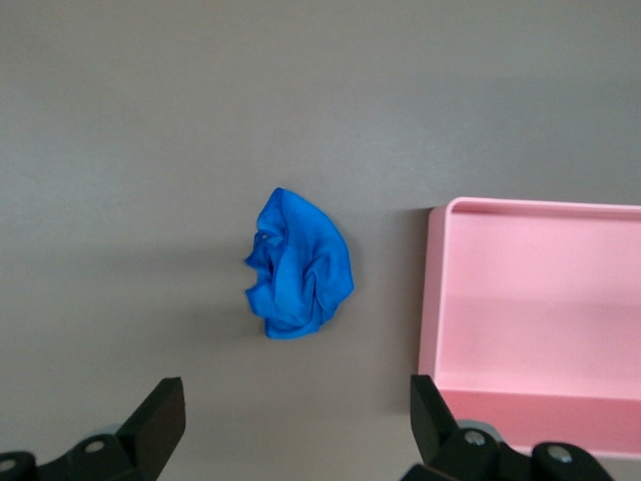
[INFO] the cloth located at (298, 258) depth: 43 centimeters
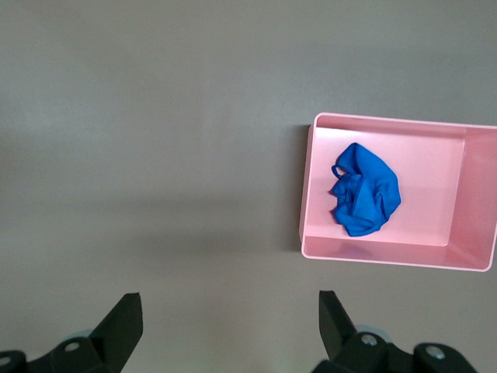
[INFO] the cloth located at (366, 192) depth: 55 centimeters
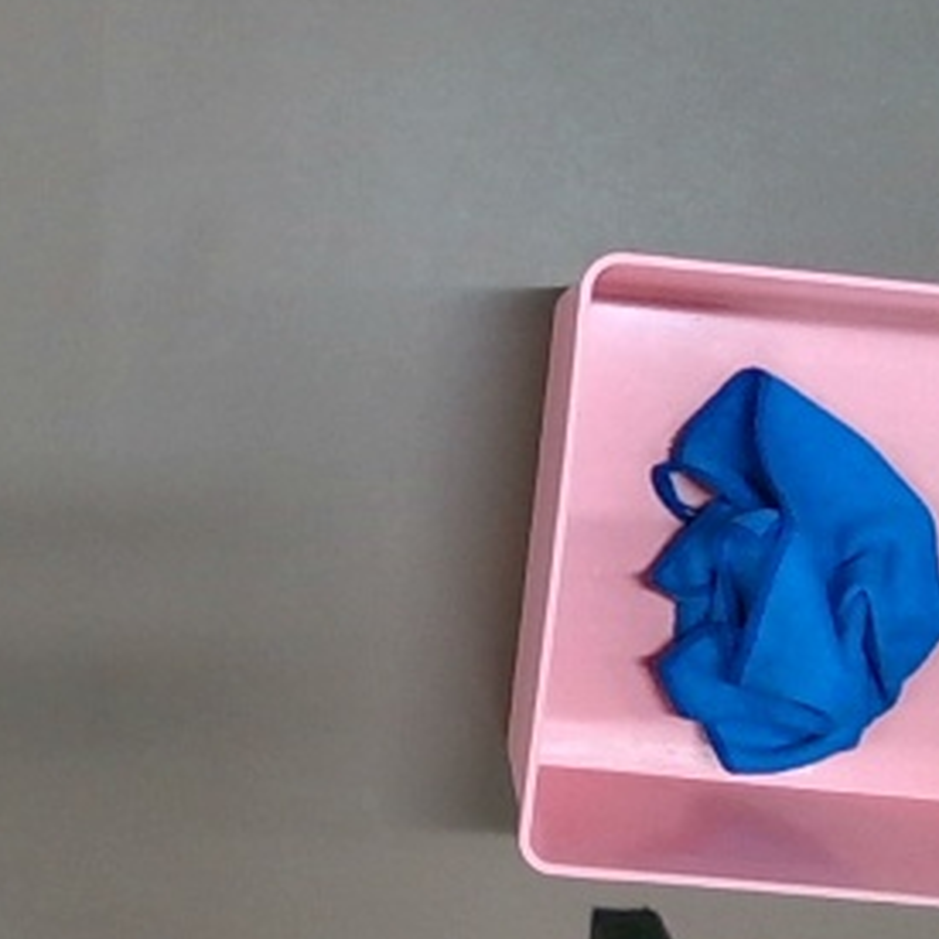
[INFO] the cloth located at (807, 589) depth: 56 centimeters
